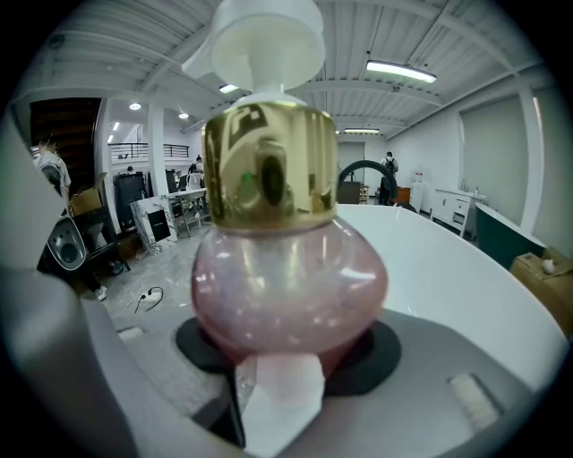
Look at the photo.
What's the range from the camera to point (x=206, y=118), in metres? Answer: 2.73 metres
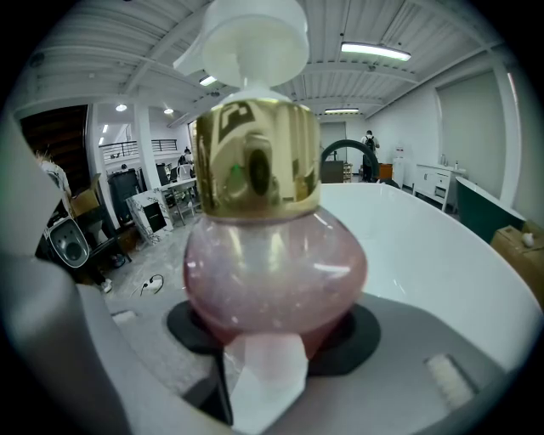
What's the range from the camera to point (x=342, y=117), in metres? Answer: 4.33 metres
